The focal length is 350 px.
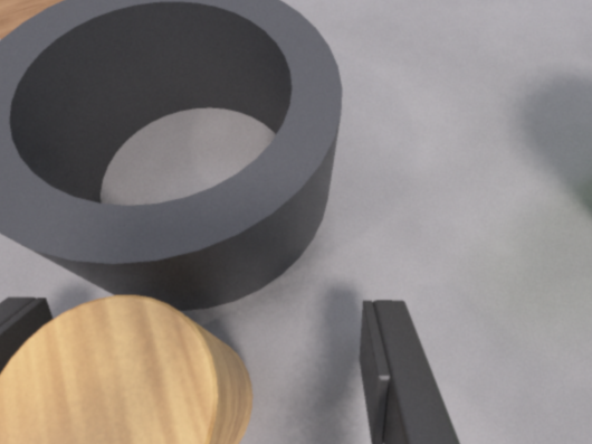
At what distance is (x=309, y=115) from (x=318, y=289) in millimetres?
59

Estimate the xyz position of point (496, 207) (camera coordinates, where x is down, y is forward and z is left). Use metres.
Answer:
(-0.006, 0.138, -0.080)

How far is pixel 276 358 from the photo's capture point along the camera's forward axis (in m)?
0.11

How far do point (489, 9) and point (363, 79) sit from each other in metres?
0.09

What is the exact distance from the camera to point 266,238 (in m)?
0.09

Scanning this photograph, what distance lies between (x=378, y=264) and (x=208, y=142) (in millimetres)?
87

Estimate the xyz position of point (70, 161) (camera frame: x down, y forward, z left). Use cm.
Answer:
(-2.0, 12.3, 7.6)

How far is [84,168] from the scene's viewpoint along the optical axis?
131 millimetres

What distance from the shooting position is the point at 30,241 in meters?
0.08

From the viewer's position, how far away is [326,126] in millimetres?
94

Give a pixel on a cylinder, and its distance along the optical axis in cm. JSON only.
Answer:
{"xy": [114, 403], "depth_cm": 6.1}

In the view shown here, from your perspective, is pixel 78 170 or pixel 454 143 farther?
pixel 454 143

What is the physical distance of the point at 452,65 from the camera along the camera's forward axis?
0.17 metres

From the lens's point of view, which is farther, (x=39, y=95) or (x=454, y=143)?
(x=454, y=143)

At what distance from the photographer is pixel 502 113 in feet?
0.52

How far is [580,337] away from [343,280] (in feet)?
0.27

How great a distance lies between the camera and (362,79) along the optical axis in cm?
16.8
